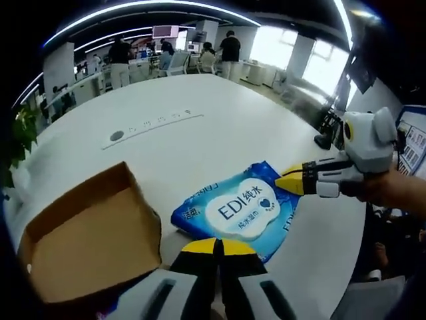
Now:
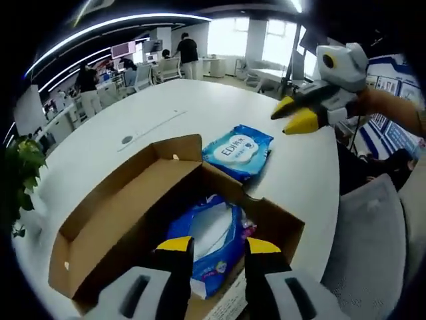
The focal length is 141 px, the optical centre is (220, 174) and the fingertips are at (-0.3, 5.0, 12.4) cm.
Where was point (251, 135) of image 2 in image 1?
[273, 183]
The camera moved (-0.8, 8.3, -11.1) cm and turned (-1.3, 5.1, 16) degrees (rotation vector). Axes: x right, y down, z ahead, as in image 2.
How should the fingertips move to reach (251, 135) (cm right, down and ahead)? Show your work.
Same point in image 1: (273, 183)
Lens distortion: small
Corrected for the turn = (273, 183) rotated by (1.3, -5.1, -16) degrees = (259, 167)
Shift in y = 167 − 135 = 32 px
Pixels from centre = 167 − 174 = -7 px
Depth = (focal length × move down − pixels from centre × move ahead) ÷ shift = (141 × 8.3 − (-7) × (-11.1)) ÷ 32 = (1170.3 − 77.7) ÷ 32 = 1092.6 ÷ 32 = 34.1 cm
Right of the camera ≈ 8.1 cm
Down from the camera ≈ -9.7 cm
Offset = (right, down, depth) − fingertips = (8.1, -9.7, 34.1) − (-0.3, 5.0, 12.4) = (8.4, -14.7, 21.7) cm
Would closing now pinch that exact spot? no
